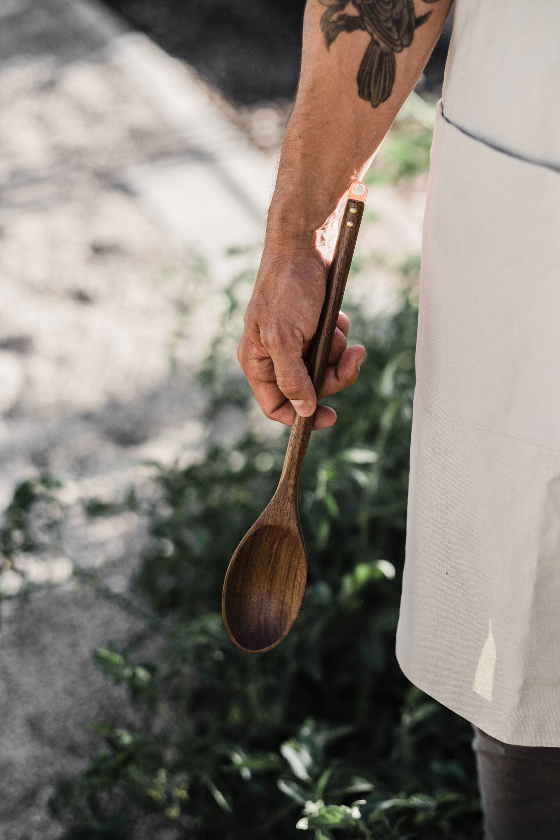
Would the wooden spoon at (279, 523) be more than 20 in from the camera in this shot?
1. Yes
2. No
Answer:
1
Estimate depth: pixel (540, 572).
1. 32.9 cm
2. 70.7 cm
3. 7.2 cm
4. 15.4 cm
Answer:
2
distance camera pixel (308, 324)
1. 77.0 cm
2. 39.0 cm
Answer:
1
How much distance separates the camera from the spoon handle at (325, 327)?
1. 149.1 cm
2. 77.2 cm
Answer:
2
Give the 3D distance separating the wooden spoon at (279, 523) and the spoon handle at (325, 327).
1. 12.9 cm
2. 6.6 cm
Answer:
1
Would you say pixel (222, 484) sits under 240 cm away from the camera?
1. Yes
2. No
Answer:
1
